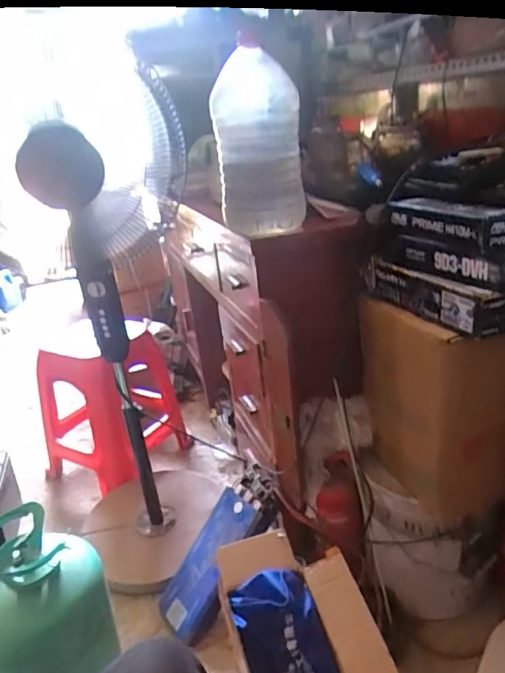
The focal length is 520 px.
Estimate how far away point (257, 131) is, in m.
0.831
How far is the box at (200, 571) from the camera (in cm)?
119.0
